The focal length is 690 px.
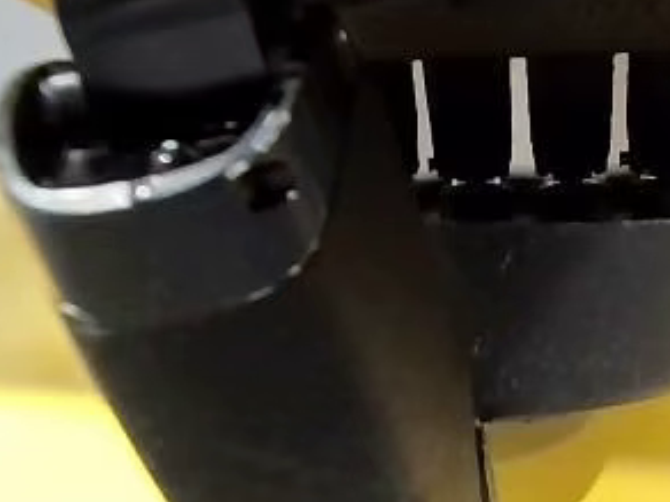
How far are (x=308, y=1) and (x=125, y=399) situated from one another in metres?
0.04

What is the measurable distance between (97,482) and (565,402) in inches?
4.02

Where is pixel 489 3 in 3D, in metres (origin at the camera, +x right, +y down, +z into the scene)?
(0.015, -0.024, 0.066)

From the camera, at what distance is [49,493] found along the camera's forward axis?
15.9cm

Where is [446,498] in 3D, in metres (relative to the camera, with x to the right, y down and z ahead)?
(0.012, 0.027, 0.076)

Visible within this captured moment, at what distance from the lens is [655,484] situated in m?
0.12

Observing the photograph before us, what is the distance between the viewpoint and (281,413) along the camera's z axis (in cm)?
6.5

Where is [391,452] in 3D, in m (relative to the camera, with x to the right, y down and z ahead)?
(0.006, 0.020, 0.071)

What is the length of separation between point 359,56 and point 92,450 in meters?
0.12

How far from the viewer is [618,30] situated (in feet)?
0.23

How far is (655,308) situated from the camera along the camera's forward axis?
82 mm

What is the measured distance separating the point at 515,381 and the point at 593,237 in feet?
0.07

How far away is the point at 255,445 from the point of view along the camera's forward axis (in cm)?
6.8

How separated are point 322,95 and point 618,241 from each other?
4.1 cm

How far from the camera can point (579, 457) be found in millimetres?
133

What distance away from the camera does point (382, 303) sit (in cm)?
6.5

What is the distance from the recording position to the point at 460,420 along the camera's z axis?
3.08 inches

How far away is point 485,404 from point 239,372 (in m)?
0.04
